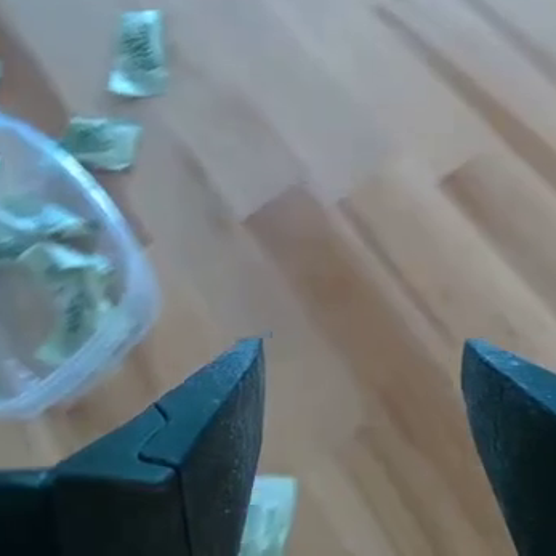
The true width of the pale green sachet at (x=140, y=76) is 1.1 in.
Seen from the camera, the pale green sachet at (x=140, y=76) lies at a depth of 11.9 in.
